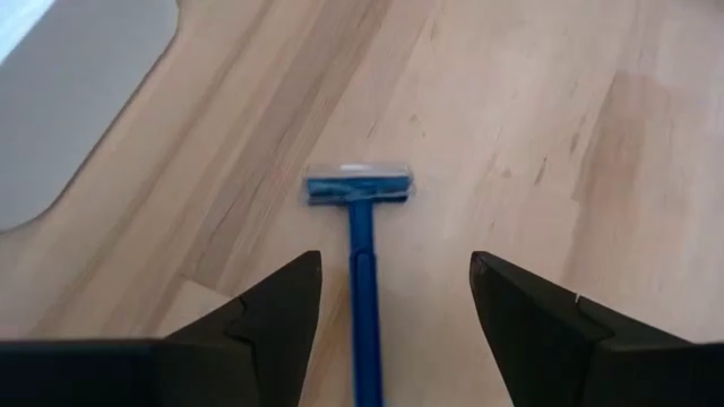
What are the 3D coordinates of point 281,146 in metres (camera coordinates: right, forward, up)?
(-0.034, 0.150, 0.025)

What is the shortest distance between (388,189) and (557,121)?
8.6 centimetres

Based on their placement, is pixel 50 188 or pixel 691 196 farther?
pixel 691 196

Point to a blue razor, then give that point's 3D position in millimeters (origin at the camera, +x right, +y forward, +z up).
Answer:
(361, 244), at (-1, 130, -13)

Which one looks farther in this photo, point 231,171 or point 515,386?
point 231,171

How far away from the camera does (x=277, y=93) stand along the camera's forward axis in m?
0.16

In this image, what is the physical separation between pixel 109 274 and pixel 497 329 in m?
0.13

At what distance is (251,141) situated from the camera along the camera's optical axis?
0.492 feet

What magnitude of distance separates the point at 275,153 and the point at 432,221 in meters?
0.07

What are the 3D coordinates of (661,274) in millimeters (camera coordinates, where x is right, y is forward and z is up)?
(122, 149, -28)

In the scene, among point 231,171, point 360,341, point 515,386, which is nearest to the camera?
point 515,386

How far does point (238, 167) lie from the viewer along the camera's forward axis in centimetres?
14.7

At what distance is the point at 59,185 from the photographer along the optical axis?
13.7 centimetres

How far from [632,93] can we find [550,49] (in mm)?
44

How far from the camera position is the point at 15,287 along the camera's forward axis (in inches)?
5.10

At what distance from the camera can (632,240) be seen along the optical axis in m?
0.15

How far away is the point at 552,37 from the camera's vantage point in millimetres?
174

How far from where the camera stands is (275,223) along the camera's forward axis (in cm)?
14.3
